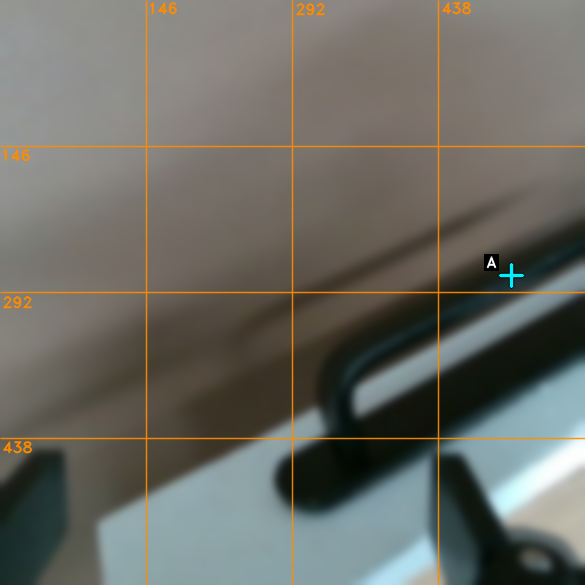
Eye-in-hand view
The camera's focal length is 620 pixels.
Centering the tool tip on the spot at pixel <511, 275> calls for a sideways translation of 83 mm to the right.
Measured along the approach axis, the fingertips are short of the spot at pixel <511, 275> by 42 mm.
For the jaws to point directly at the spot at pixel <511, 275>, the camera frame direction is up.
